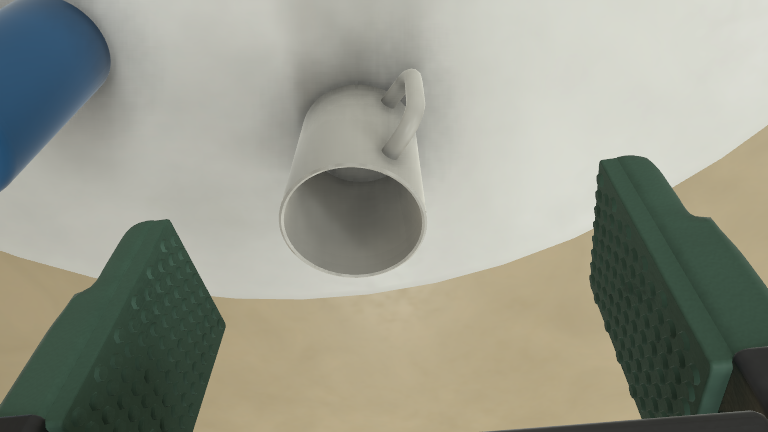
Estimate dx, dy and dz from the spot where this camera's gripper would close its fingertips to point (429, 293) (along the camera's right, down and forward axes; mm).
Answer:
(128, 210, 1415)

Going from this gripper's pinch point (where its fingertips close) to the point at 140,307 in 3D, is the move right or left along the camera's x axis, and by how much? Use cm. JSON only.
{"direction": "left", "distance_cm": 4.9}

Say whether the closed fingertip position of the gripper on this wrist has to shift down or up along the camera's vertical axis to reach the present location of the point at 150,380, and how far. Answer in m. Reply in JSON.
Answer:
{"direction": "down", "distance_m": 0.024}

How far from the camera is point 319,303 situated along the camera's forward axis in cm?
157.1

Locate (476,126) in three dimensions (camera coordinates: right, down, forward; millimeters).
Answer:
(69, -67, 411)

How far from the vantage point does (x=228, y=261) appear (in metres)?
0.496

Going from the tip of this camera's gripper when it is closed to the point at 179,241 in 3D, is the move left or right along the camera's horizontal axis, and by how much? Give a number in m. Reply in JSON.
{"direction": "left", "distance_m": 0.049}

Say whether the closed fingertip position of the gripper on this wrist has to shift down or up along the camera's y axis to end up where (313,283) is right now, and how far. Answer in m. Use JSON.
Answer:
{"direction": "down", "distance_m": 0.055}

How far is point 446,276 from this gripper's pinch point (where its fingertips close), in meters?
0.387

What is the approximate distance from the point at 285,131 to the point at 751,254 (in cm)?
149.1

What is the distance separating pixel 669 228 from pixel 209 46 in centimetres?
34.6

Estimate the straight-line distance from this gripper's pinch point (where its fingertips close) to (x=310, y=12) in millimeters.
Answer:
272

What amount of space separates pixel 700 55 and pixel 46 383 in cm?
42.0

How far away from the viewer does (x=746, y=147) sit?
1251mm

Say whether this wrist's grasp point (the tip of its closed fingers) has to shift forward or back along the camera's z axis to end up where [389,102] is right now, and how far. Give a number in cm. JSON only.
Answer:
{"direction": "forward", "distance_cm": 23.9}

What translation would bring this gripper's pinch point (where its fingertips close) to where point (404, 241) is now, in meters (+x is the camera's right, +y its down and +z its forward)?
(0.012, 0.008, 0.230)

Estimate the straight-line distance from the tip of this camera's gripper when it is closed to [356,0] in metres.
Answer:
0.268

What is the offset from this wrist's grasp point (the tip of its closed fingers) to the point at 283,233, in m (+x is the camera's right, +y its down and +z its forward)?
(-0.063, 0.002, 0.205)

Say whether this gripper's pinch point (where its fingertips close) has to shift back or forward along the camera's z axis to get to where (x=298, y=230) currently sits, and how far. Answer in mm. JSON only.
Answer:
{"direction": "forward", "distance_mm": 227}

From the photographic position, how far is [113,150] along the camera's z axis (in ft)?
1.388
